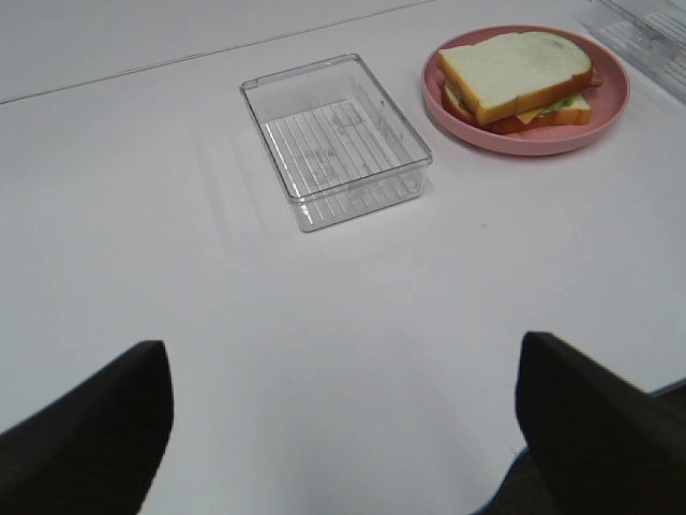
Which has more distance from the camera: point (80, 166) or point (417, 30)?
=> point (417, 30)
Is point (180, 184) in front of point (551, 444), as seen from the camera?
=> no
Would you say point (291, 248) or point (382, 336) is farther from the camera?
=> point (291, 248)
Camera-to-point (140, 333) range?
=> 41.9 centimeters
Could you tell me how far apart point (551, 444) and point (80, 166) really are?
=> 56.0 centimeters
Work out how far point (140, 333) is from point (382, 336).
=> 19.0 centimeters
